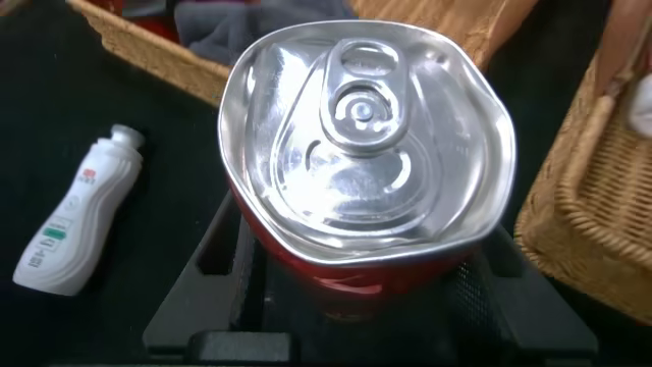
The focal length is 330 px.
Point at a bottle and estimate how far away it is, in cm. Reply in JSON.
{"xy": [59, 258], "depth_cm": 23.3}
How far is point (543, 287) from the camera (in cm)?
8.5
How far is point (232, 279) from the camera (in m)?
0.09
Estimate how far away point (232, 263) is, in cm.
9.1
